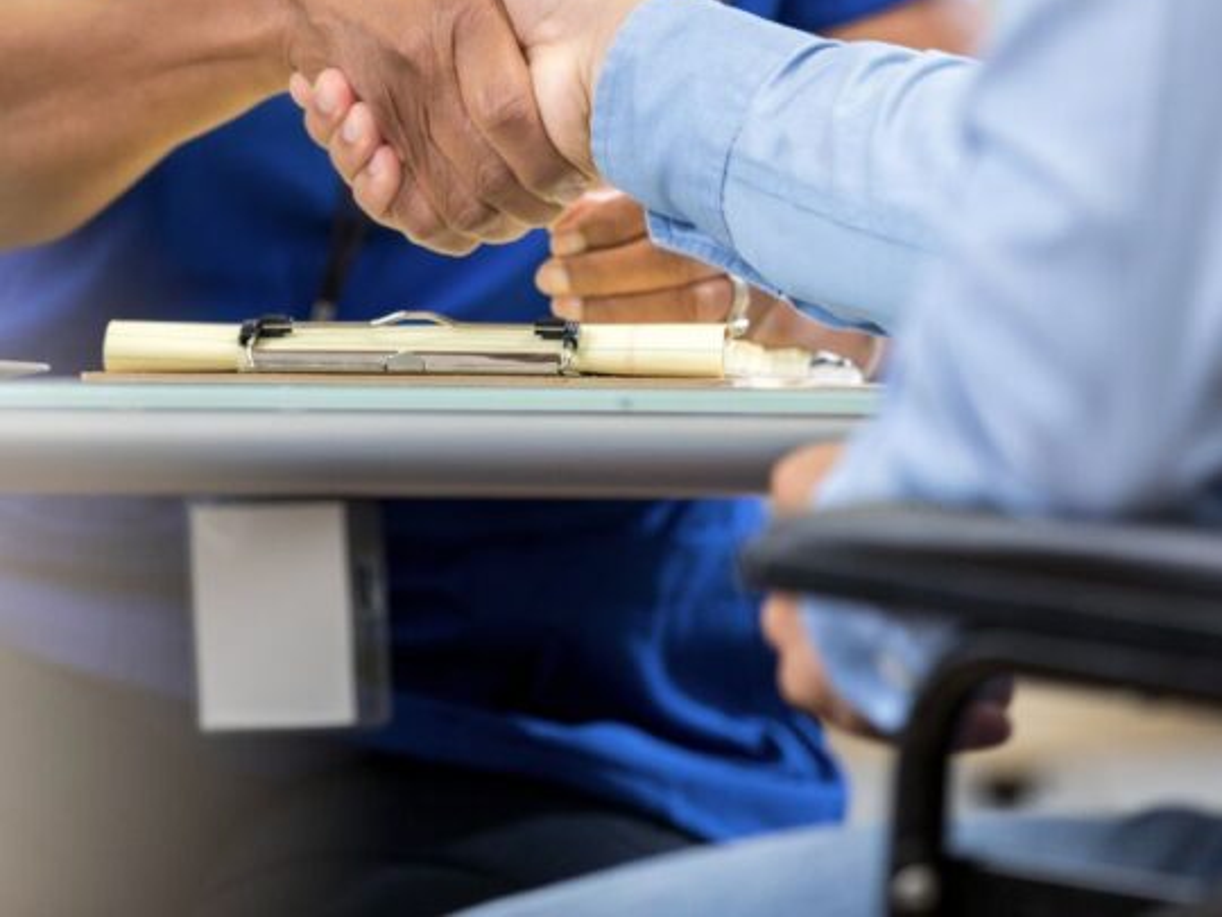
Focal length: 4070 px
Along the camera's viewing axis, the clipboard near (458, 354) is 5 feet out.
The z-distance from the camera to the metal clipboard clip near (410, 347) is 5 feet.
